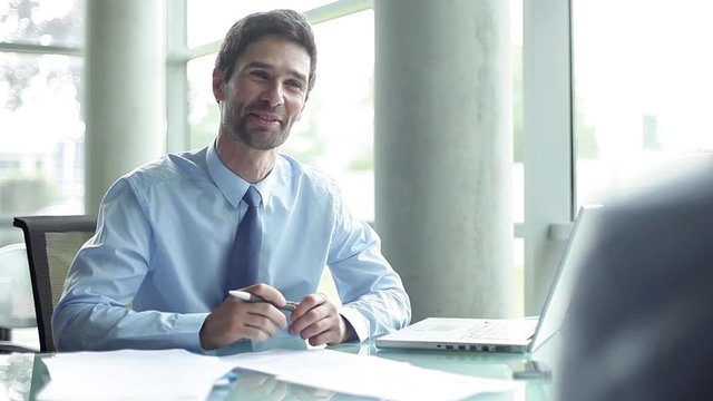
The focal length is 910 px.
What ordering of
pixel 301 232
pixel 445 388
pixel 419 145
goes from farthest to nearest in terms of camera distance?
pixel 419 145
pixel 301 232
pixel 445 388

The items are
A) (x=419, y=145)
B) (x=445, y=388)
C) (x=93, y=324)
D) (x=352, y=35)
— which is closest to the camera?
(x=445, y=388)

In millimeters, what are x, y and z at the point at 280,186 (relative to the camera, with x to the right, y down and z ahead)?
(-183, -33, 2176)

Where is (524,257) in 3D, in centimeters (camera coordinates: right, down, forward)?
(70, 24, 379)

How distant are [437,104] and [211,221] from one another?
1.43m

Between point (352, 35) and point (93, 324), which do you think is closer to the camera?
point (93, 324)

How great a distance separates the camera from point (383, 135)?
3424mm

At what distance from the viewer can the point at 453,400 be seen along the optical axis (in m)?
1.23

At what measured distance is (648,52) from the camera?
3334mm

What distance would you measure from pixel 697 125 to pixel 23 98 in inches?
192

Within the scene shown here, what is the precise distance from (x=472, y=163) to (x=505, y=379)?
193cm

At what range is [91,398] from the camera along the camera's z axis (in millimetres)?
1212

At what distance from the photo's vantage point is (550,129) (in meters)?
3.70

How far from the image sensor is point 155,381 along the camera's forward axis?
1316 millimetres

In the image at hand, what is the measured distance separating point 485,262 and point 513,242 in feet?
0.55

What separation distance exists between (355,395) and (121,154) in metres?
5.13

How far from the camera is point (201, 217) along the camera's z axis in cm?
202

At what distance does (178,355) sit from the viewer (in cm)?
155

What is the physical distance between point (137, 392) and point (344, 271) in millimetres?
1044

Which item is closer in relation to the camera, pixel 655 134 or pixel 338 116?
pixel 655 134

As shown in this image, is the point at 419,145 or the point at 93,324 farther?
the point at 419,145

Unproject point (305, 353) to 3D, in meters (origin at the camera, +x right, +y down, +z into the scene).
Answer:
(-0.09, 0.27, 1.63)

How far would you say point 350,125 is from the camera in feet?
17.3
